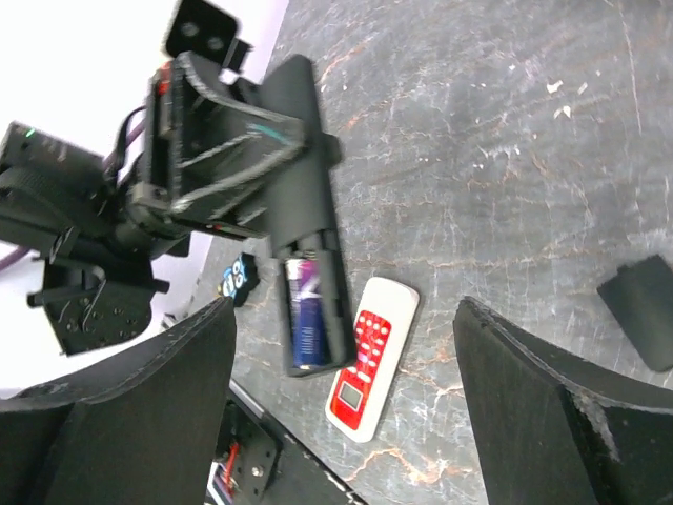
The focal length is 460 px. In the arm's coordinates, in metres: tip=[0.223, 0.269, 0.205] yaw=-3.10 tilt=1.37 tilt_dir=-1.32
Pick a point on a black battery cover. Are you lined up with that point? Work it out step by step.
Black battery cover: at (660, 311)
Spot straight below the gripper: (578, 367)
Gap right in the image ≈ 0.051 m
Gap up in the image ≈ 0.023 m
Image right, in the arm's axes = (cos(yaw), sin(yaw)) = (cos(-3.10), sin(-3.10)) = (-0.999, -0.042)
Image up, in the arm's axes = (-sin(yaw), cos(yaw)) = (0.042, -0.999)
Move = gap right × image right + gap up × image up = 0.051 × (-0.999, -0.042) + 0.023 × (0.042, -0.999) = (-0.050, -0.025) m
Goal = tip + move = (0.223, 0.269) + (-0.050, -0.025) = (0.173, 0.244) m
Length of the move = √((-0.050)² + (-0.025)²) = 0.056 m
Lined up (within 0.02 m)? 0.056 ≥ 0.02, so no
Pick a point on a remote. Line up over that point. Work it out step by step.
Remote: at (304, 201)
Spot straight below the gripper: (578, 367)
Gap right in the image ≈ -0.033 m
Gap up in the image ≈ 0.054 m
Image right, in the arm's axes = (cos(yaw), sin(yaw)) = (cos(-3.10), sin(-3.10)) = (-0.999, -0.042)
Image up, in the arm's axes = (-sin(yaw), cos(yaw)) = (0.042, -0.999)
Move = gap right × image right + gap up × image up = -0.033 × (-0.999, -0.042) + 0.054 × (0.042, -0.999) = (0.035, -0.053) m
Goal = tip + move = (0.223, 0.269) + (0.035, -0.053) = (0.258, 0.216) m
Length of the move = √(0.035² + (-0.053)²) = 0.064 m
Lined up before the move (within 0.02 m)? 0.064 ≥ 0.02, so no
